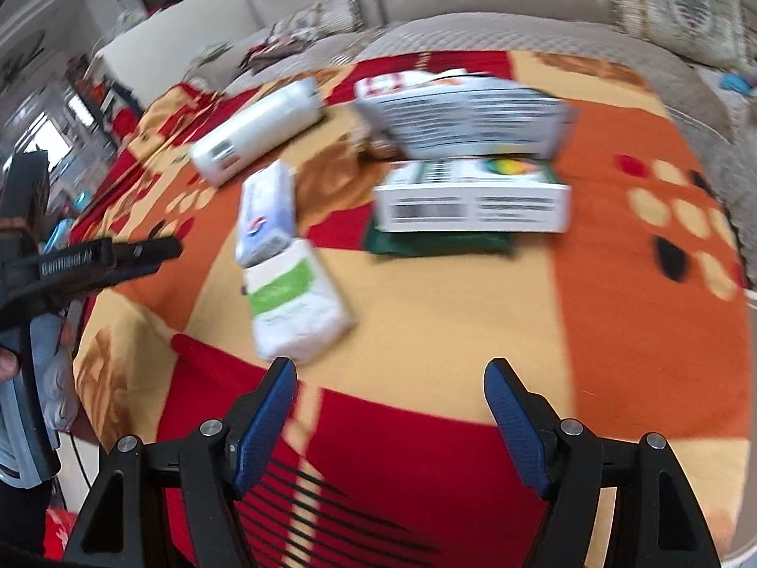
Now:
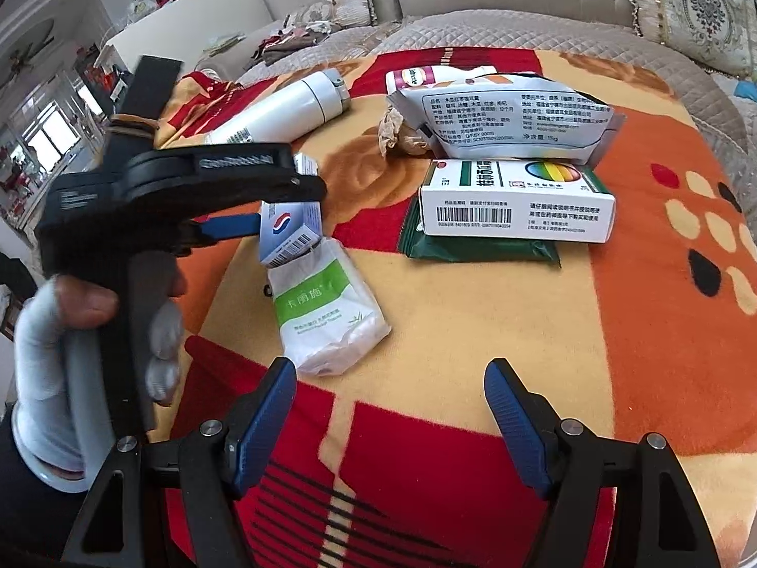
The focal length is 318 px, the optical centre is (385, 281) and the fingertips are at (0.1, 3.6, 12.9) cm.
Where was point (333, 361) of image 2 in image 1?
[299, 350]
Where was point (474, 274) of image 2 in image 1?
[433, 267]
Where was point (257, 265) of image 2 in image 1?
[235, 266]
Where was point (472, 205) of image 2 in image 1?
[426, 202]
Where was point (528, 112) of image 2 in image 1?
[479, 111]
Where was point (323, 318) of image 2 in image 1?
[291, 312]
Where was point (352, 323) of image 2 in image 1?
[317, 315]
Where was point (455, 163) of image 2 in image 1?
[415, 163]
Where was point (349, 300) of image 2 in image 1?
[315, 294]
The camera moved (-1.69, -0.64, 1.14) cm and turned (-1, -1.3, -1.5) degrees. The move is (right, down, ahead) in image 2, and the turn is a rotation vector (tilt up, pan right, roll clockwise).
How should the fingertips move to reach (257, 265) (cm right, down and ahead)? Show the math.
Match in image 1: (235, 266)
Lens distortion: too large to triangulate
Depth ≈ 22.6 cm
Right of the camera ≈ -9.7 cm
Down from the camera ≈ -1.2 cm
From the fingertips = (right, down, depth) - fingertips = (-9.7, -1.2, 22.6) - (0.1, 3.6, 12.9) = (-9.8, -4.8, 9.7) cm
Is that point where the fingertips would close? no
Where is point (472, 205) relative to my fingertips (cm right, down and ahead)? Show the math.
Match in image 1: (426, 202)
Lens distortion: too large to triangulate
Depth ≈ 14.9 cm
Right of the camera ≈ 4.3 cm
Down from the camera ≈ -3.7 cm
From the fingertips = (right, down, depth) - fingertips = (4.3, -3.7, 14.9) - (0.1, 3.6, 12.9) = (4.2, -7.3, 2.0) cm
Is that point where the fingertips would close? no
